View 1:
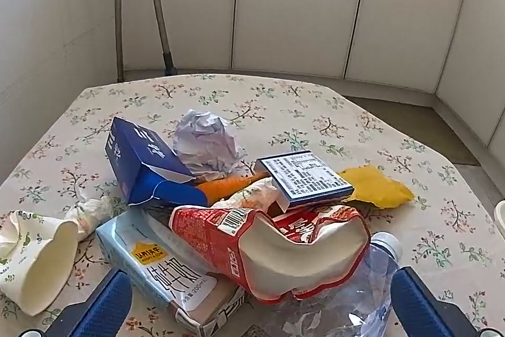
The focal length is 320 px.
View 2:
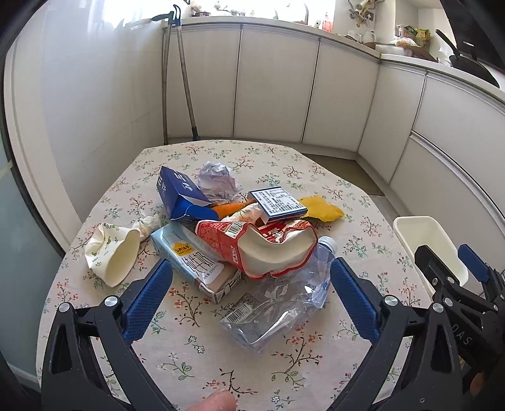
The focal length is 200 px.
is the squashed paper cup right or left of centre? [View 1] left
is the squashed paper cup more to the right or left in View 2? left
